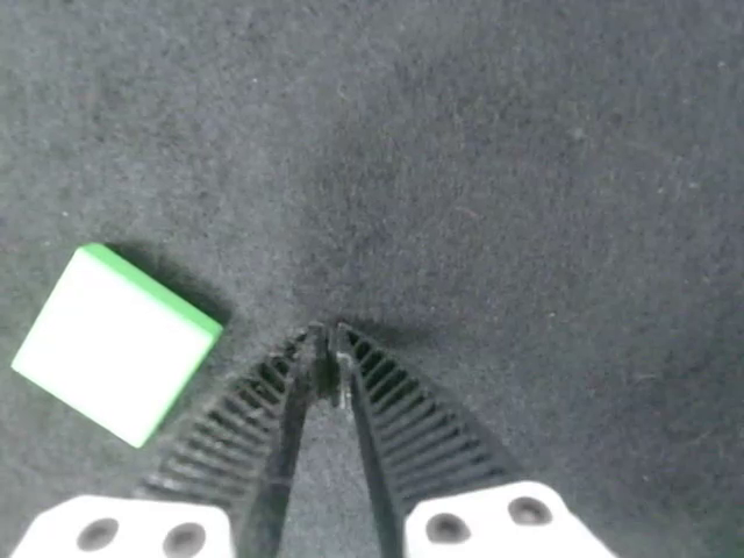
the green square physical width ... 3.5 centimeters.
the green square depth from viewpoint ... 11.9 centimeters.
